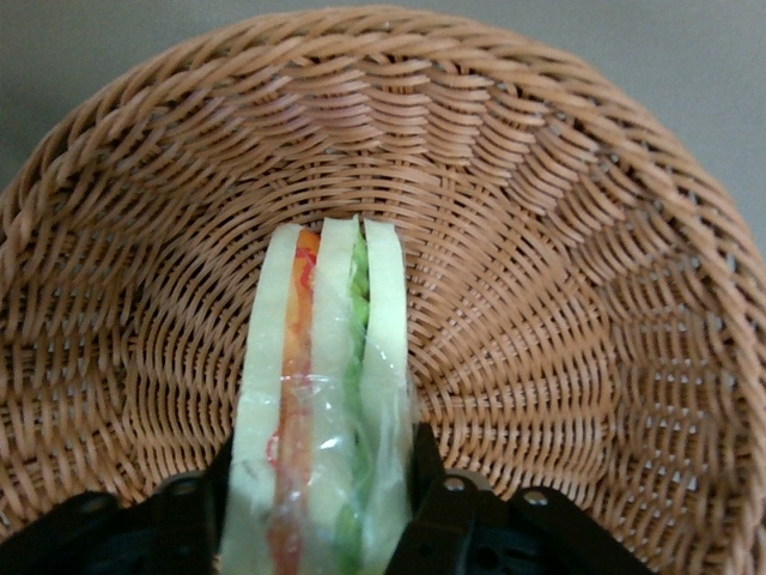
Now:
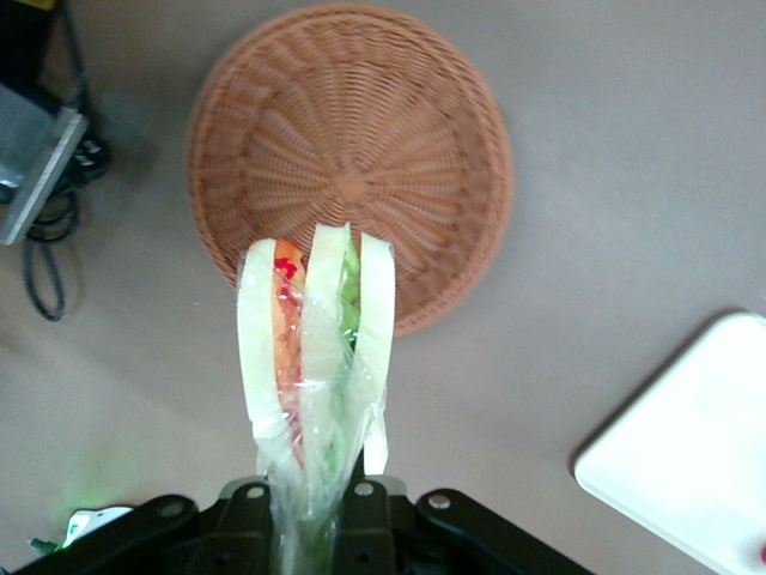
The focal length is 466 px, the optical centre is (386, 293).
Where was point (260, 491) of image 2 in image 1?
on the gripper
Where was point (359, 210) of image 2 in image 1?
hidden
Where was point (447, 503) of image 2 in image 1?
on the gripper
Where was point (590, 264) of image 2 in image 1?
out of view
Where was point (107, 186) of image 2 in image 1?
out of view
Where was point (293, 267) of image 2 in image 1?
moved
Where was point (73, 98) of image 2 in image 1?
out of view
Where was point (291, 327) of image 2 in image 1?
moved
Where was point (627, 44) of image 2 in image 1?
out of view
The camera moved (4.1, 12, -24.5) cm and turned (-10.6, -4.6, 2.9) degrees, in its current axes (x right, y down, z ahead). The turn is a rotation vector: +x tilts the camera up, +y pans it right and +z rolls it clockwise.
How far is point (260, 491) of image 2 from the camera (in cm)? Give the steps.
In image 1: it moves with the camera, so can't triangulate
Estimated depth ≈ 11.4 cm
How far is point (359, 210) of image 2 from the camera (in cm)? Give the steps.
In image 1: hidden, so can't triangulate
Estimated depth ≈ 45.8 cm
